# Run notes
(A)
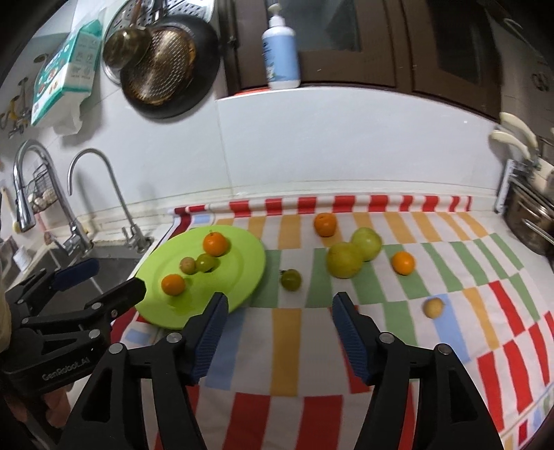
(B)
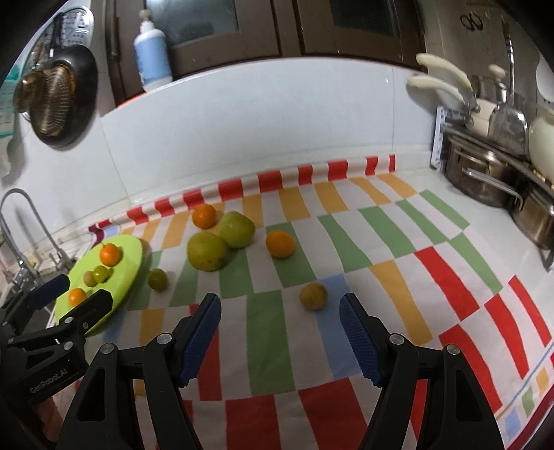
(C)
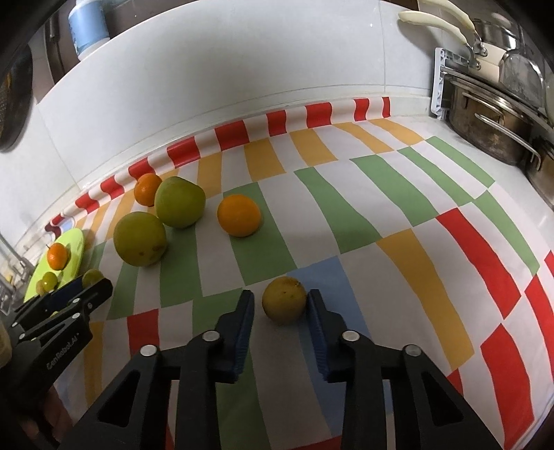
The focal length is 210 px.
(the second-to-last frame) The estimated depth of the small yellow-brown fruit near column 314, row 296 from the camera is 18.9 cm.
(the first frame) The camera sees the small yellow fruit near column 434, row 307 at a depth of 19.7 cm.
